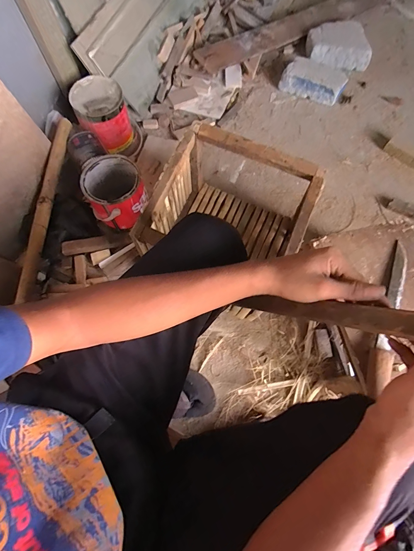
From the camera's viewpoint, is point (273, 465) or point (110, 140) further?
point (110, 140)

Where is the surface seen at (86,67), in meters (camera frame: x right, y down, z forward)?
(-0.372, -0.641, 0.905)

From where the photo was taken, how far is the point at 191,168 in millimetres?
773

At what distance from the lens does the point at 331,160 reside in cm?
95.9

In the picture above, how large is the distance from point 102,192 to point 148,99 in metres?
0.41

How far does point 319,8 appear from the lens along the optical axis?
1159 mm

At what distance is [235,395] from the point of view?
2.430ft

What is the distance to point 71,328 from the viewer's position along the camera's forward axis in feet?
1.09

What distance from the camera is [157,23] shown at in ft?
3.41

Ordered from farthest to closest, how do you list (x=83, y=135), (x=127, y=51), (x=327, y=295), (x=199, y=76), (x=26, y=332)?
(x=199, y=76) > (x=127, y=51) > (x=83, y=135) > (x=327, y=295) > (x=26, y=332)

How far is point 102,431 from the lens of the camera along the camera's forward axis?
1.244ft

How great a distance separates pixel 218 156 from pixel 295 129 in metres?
0.29

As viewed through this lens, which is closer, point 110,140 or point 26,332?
point 26,332

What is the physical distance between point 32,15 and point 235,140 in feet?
2.26

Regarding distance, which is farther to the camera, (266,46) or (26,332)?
(266,46)

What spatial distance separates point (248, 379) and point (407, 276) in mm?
432

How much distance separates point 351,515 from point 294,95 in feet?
3.92

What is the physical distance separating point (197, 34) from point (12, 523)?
1452 millimetres

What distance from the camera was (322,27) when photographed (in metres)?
1.10

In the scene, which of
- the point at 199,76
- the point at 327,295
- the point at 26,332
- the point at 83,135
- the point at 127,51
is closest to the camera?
the point at 26,332

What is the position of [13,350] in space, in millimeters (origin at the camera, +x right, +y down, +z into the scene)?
(-183, 71, 278)

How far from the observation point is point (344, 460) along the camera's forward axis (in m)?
0.29

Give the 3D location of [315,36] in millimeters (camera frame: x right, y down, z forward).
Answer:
(408, -896, 1100)
